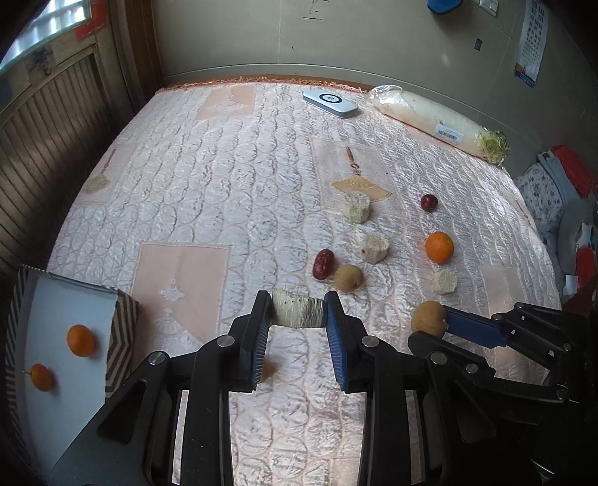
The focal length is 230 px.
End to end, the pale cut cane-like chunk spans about 25 mm.
